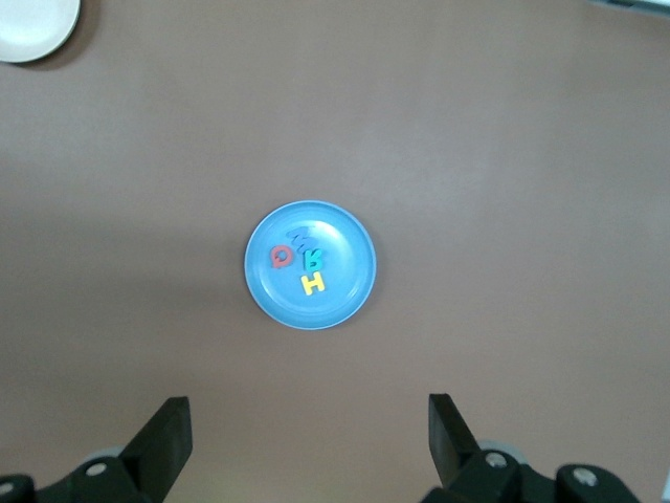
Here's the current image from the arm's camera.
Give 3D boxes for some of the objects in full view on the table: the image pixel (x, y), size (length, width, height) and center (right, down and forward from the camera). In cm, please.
- blue plate: [310, 264], [19.3, 19.2, 1.7], [-3.8, 2.2, 62.8] cm

